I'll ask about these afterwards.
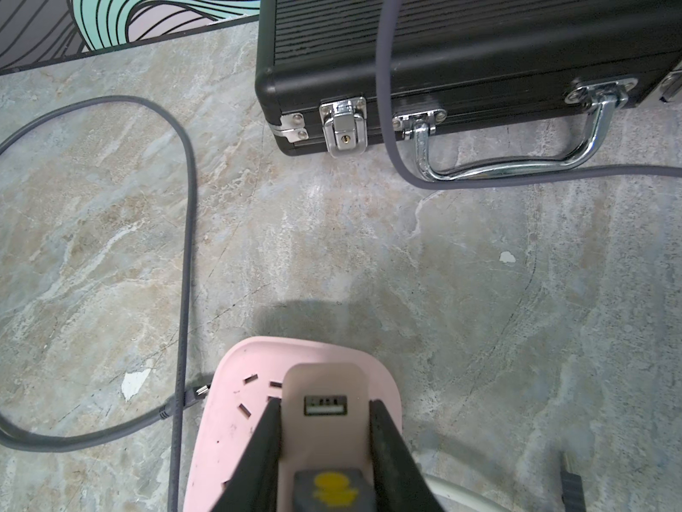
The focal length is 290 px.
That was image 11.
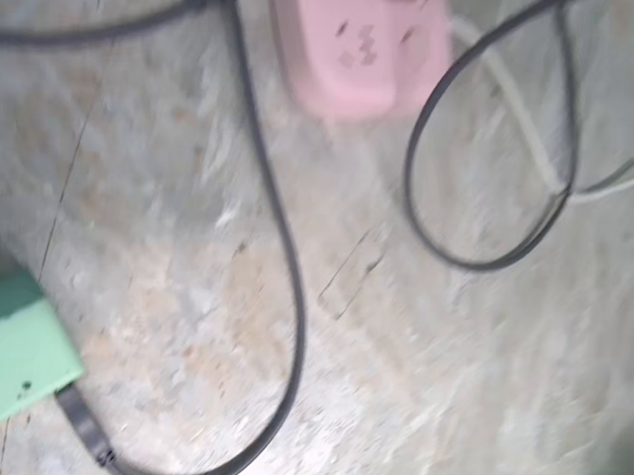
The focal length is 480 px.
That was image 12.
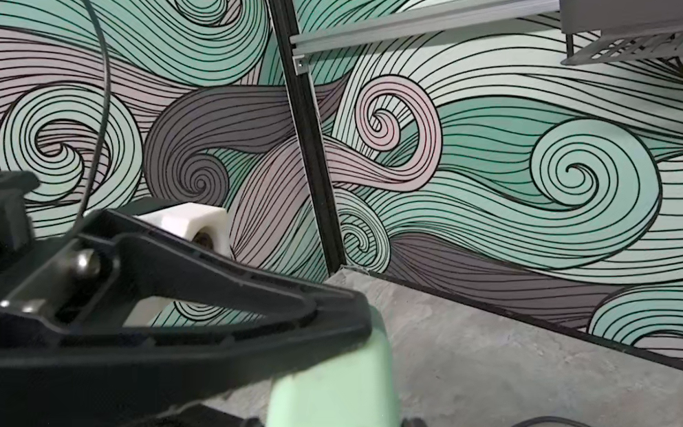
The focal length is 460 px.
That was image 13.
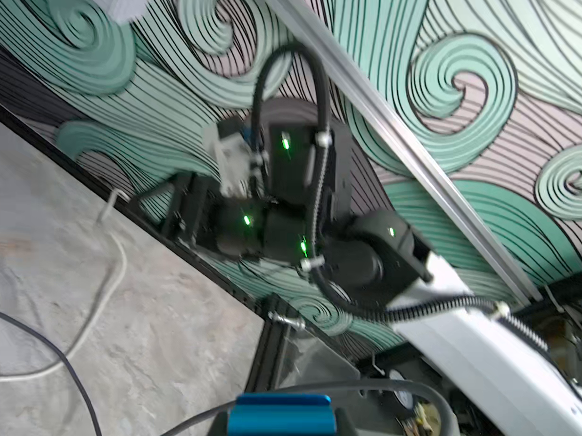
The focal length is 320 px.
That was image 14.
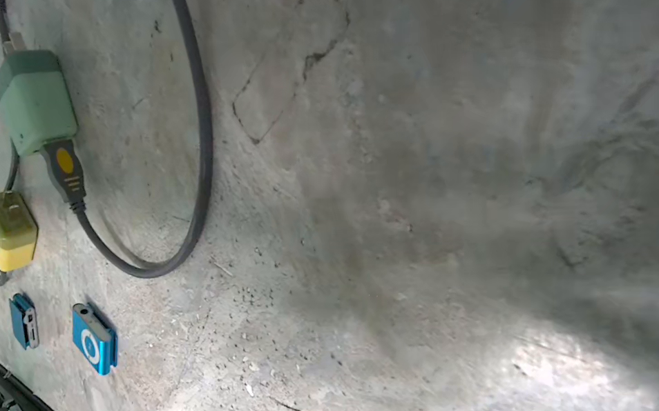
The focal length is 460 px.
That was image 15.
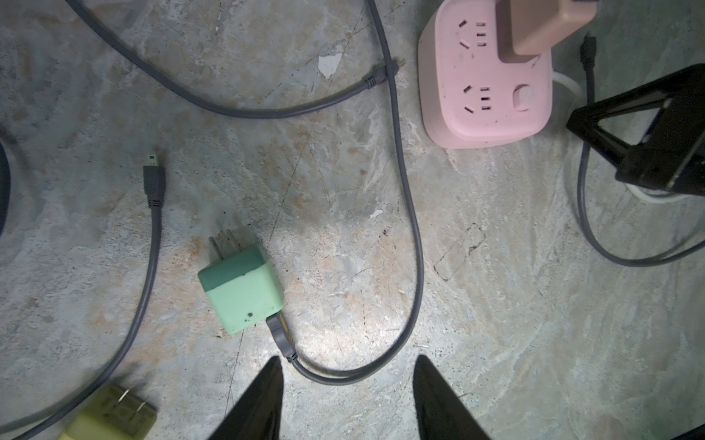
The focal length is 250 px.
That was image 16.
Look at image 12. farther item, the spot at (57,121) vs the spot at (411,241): The spot at (411,241).
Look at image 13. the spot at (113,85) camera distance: 588 millimetres.
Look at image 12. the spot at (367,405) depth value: 286 millimetres.
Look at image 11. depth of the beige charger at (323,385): 86 millimetres.
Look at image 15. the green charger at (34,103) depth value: 230 millimetres.
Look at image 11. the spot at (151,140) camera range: 248 millimetres.
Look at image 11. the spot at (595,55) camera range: 163 millimetres.
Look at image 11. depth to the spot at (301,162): 224 millimetres.
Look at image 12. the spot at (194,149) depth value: 247 millimetres.
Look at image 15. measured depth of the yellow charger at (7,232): 301 millimetres.
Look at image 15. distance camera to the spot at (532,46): 124 millimetres.
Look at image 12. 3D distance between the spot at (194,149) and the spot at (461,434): 246 millimetres.
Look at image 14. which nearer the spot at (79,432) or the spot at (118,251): The spot at (79,432).
